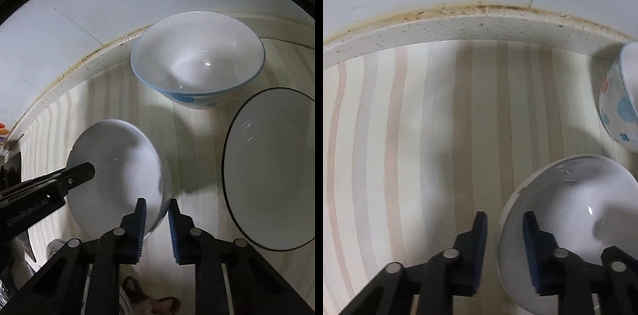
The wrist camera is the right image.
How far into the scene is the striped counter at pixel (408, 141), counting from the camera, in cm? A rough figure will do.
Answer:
Approx. 16 centimeters
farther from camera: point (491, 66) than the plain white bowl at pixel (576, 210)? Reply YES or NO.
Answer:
YES
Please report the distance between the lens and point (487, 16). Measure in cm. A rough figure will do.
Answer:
Approx. 14 centimeters
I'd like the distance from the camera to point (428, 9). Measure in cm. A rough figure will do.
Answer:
Approx. 13 centimeters
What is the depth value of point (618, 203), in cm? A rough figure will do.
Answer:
Approx. 12 centimeters
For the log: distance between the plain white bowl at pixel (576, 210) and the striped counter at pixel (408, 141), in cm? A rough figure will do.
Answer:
Approx. 16 centimeters
